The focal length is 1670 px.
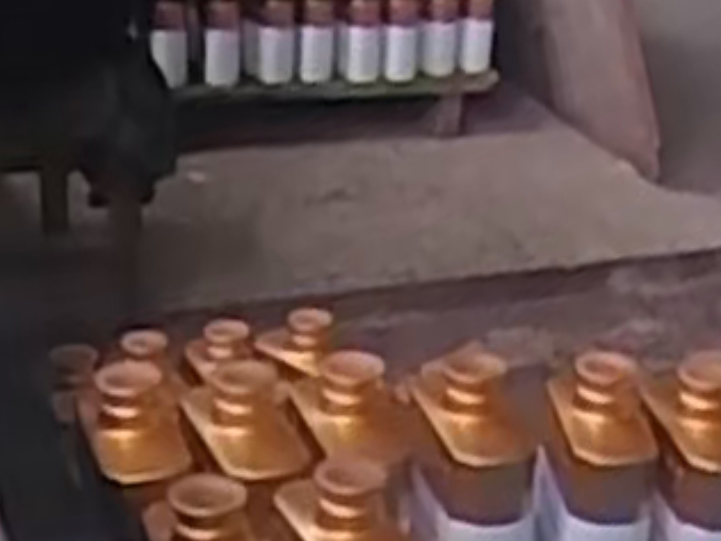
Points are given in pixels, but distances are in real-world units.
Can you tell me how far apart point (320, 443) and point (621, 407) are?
0.604 ft

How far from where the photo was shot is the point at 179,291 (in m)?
2.637

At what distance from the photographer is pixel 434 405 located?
1010mm

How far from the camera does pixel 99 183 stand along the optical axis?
7.687 feet

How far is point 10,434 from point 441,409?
58.3 centimetres

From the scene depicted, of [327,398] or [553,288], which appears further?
[553,288]

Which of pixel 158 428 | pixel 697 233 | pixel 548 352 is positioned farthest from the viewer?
pixel 697 233

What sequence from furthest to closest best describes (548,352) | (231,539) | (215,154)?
(215,154) > (548,352) > (231,539)

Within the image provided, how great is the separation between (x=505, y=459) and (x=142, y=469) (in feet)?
0.691

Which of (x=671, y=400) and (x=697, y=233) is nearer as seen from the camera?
(x=671, y=400)

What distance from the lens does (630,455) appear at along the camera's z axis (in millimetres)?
1020

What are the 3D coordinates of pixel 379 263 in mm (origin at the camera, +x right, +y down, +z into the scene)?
(29, -10, 2474)

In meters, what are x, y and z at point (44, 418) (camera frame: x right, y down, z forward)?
(-0.273, 0.129, 1.483)

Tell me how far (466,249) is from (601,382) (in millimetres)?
1533

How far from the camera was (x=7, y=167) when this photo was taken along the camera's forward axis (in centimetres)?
236.9

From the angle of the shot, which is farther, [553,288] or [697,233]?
[697,233]

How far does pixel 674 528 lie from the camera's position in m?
0.997

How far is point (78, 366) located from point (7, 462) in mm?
101

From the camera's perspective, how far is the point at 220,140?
2890mm

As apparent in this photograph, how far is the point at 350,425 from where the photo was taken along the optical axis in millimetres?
977

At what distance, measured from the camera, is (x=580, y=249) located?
2.494 meters

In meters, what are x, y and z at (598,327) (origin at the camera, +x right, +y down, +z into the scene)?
(0.281, 0.068, 1.961)

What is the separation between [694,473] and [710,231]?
5.502 ft
